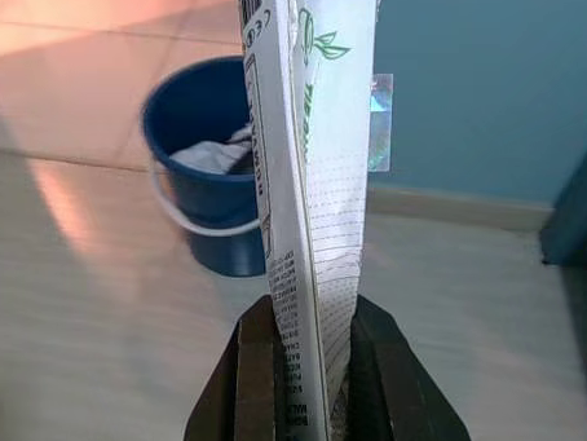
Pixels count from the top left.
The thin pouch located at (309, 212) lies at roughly 8.4 centimetres from the camera.
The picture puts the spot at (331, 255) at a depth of 8.3 centimetres.
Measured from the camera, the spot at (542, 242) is 96.3 centimetres away.
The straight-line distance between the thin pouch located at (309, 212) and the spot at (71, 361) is 81.3 centimetres.
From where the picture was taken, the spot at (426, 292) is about 88.3 centimetres away.
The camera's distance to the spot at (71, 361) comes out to 78.5 centimetres.
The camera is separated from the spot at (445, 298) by 88.1 centimetres.
